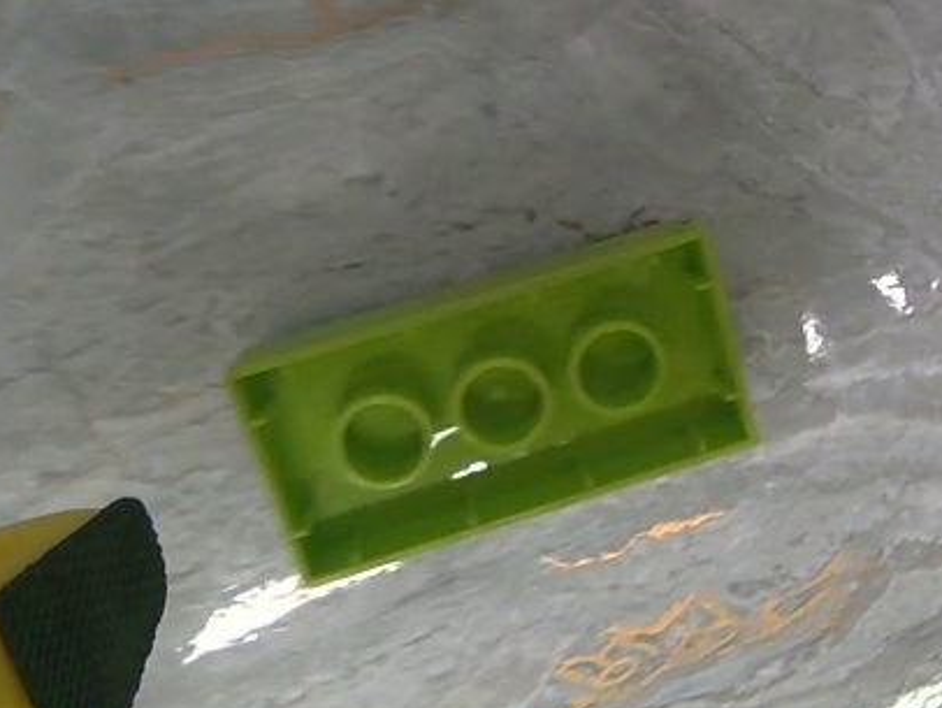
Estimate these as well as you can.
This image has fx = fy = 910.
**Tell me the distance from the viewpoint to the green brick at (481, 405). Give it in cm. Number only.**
12.2

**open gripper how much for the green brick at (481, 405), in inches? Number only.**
1.3

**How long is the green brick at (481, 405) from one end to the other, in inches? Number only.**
2.5

